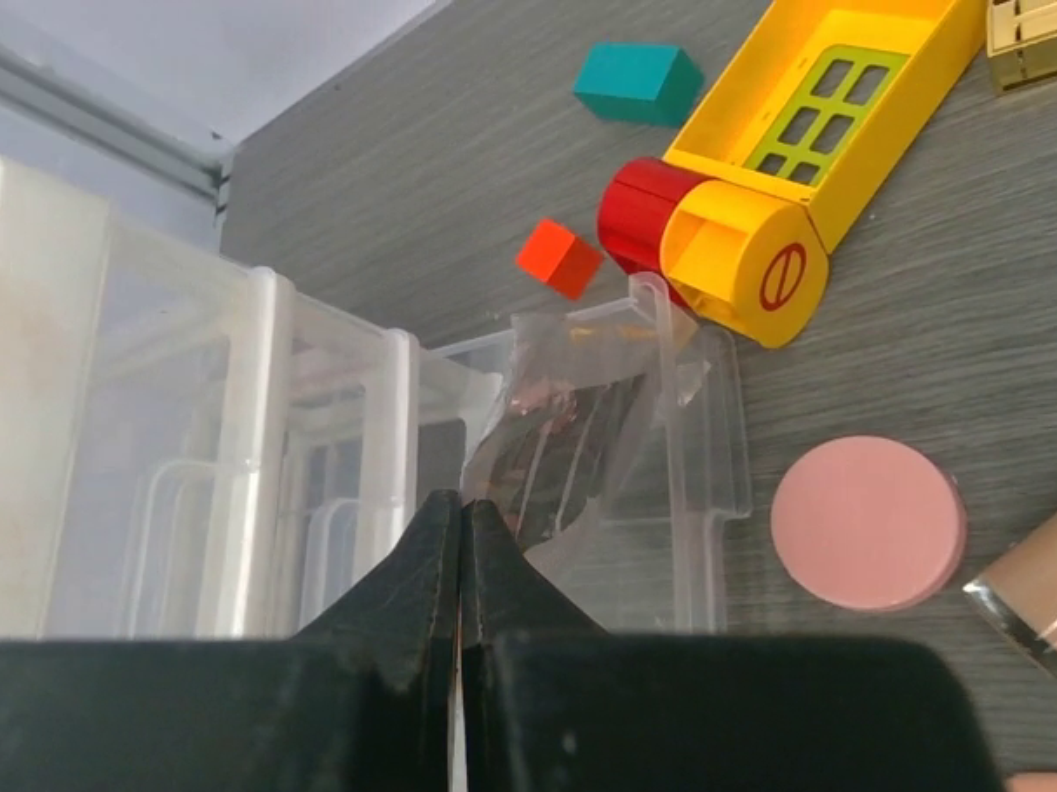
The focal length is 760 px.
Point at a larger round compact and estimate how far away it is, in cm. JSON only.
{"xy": [866, 505], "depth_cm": 23.5}
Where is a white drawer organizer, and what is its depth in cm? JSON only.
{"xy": [80, 436], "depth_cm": 20.2}
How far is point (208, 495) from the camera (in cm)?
22.9
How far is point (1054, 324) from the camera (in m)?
0.227
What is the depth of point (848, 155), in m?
0.244
